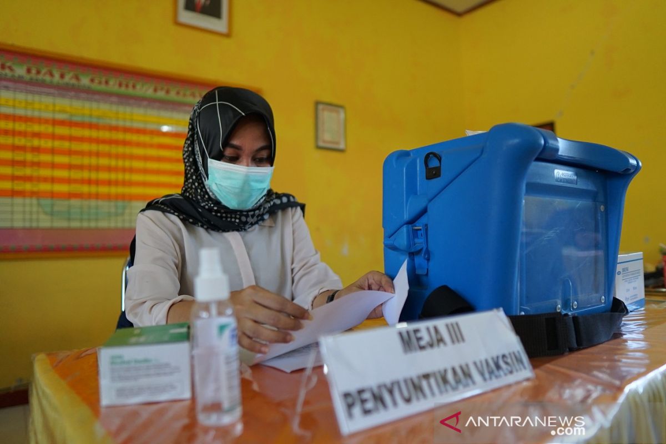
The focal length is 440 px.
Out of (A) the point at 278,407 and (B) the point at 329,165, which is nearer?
(A) the point at 278,407

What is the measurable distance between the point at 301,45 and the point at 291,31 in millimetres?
93

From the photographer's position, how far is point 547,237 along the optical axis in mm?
792

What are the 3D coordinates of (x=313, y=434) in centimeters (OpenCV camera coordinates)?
(-2, 21, 44)

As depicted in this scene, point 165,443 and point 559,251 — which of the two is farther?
point 559,251

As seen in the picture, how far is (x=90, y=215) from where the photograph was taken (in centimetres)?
199

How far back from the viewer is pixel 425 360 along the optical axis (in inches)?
19.1

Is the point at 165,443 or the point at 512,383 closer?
the point at 165,443

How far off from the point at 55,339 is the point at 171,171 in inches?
35.9

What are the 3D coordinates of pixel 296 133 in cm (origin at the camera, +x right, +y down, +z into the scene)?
(-22, -53, 265)

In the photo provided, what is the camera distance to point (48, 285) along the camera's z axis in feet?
6.19

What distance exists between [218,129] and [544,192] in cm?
75

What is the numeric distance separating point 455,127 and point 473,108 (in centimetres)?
20

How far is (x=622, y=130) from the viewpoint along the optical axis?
101 inches

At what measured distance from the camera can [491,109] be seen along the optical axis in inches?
131

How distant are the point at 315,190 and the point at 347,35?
108 cm

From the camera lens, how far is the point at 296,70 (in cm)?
267

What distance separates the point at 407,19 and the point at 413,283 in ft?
9.51

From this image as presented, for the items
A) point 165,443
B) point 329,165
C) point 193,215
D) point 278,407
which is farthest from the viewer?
point 329,165

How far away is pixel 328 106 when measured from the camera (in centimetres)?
279

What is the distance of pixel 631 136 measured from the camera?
2.53 meters

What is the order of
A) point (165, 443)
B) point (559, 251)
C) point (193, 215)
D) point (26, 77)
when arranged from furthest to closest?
point (26, 77) > point (193, 215) > point (559, 251) > point (165, 443)

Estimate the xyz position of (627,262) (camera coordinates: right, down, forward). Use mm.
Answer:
(755, 103, 1124)
